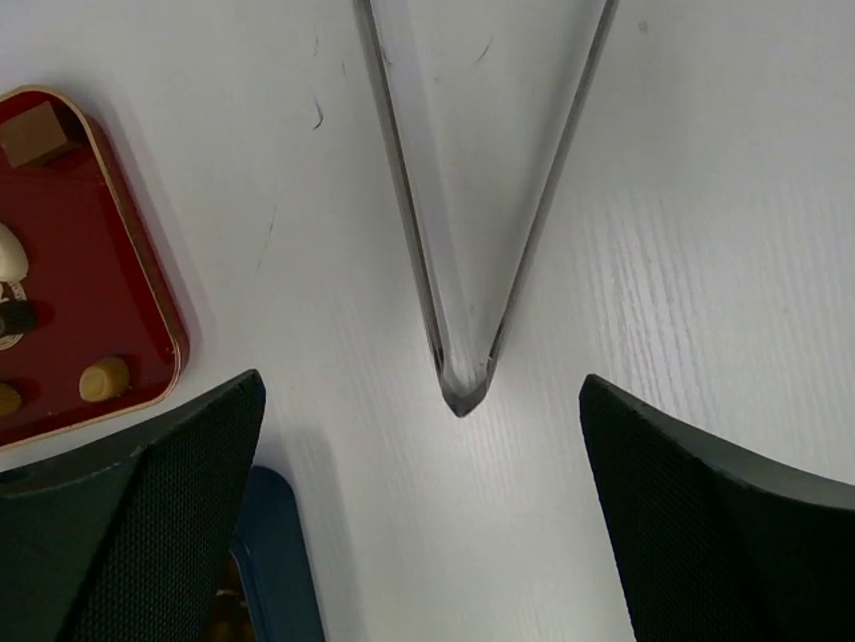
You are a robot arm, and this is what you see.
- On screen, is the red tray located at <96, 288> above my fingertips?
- yes
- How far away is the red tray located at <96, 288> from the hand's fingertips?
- 22.9 centimetres
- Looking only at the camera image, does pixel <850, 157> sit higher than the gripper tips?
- yes
